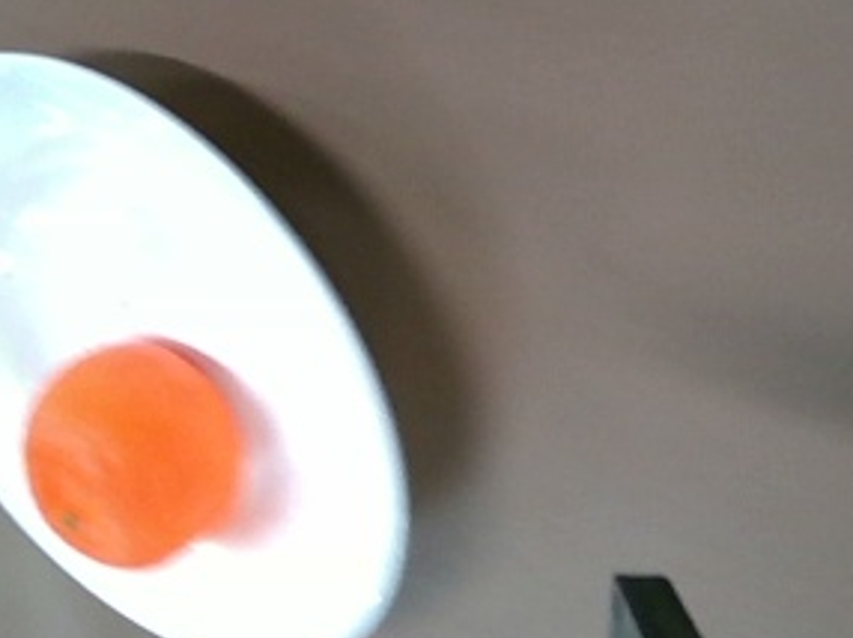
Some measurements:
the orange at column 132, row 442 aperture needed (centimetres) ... 6.8
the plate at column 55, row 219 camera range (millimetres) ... 383
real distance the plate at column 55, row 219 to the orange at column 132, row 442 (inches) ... 3.3
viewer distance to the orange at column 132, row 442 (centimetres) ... 34.5
